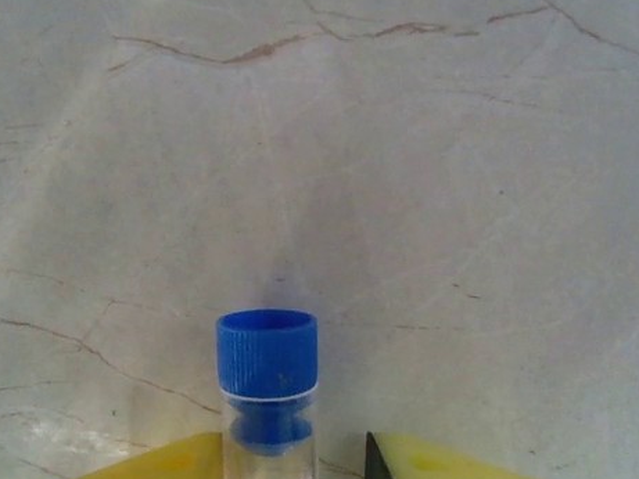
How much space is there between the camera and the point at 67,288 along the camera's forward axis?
8.8cm

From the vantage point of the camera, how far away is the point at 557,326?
92 mm

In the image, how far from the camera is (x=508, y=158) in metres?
0.089

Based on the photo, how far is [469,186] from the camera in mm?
90

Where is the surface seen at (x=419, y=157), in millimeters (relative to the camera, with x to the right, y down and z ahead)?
(16, -13, 89)

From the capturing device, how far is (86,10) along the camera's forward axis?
84 millimetres

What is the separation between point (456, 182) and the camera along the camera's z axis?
8.9 centimetres

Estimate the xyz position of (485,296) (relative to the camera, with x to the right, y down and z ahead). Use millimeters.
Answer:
(27, 10, 91)

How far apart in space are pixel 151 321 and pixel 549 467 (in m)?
0.073

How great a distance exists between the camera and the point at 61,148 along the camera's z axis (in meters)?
0.086

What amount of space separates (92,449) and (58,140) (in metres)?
0.053

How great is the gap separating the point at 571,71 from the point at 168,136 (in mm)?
65

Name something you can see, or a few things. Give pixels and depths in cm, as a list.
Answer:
- blue cap (266, 399): 7.8 cm

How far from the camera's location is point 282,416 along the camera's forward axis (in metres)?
0.080
